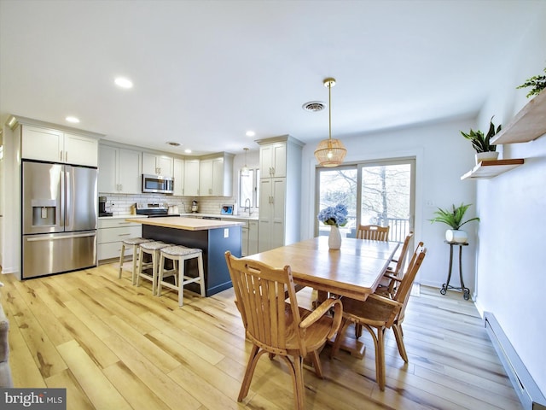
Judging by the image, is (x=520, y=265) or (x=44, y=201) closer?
(x=520, y=265)

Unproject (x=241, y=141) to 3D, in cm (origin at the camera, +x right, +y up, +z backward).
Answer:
(-62, 127, -468)

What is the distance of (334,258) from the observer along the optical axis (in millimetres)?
1997

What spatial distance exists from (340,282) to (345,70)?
1883mm

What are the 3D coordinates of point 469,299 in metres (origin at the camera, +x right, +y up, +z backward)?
(2.57, -1.23, -3.06)

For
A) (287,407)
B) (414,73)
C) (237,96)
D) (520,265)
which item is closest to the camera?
(287,407)

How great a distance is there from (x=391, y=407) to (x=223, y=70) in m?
2.86

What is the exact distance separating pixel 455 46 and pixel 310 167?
2.96 m

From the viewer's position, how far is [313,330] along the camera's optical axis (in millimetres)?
1445

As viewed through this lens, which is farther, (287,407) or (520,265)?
(520,265)

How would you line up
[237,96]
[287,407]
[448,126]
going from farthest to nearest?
[448,126] > [237,96] > [287,407]

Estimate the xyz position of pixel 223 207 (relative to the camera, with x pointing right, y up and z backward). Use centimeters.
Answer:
(-129, -8, -607)

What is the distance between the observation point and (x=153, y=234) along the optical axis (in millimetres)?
3848

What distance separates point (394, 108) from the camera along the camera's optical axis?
301cm

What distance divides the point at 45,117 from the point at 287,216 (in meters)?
3.97

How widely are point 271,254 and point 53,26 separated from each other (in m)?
2.35

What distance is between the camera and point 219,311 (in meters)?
2.65

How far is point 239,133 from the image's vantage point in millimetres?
4160

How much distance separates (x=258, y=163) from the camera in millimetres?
5613

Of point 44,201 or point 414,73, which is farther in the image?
point 44,201

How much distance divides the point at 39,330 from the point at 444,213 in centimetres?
474

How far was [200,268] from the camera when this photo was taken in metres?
2.93

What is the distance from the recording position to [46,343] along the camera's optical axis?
6.47ft
